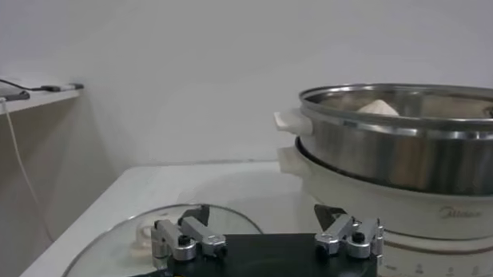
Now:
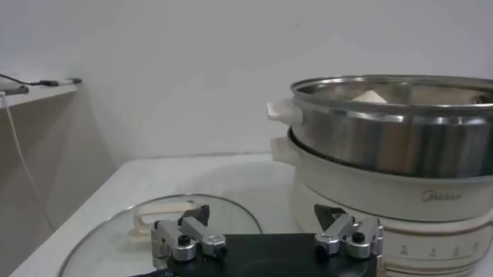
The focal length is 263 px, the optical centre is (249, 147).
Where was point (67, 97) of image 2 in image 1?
[69, 103]
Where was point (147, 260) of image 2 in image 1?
hidden
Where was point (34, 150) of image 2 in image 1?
[34, 156]
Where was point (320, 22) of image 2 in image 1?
[326, 30]
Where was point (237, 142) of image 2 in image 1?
[241, 150]
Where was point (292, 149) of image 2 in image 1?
[301, 160]
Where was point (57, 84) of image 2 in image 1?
[59, 89]
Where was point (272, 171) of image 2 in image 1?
[276, 180]
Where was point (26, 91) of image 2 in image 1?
[27, 97]
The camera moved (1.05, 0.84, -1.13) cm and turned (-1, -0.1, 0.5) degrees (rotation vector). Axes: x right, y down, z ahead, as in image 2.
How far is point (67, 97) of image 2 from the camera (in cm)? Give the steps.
In image 1: (69, 103)
Lens distortion: small
Without the rotation = (69, 103) rotated by (1, 0.1, -0.5) degrees = (69, 100)
Parallax in y = 100 − 97 = 3 px, too small to triangulate
Depth by eye ≈ 66.9 cm
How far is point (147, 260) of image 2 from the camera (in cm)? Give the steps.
In image 1: hidden, so can't triangulate
Depth by eye ≈ 36.7 cm
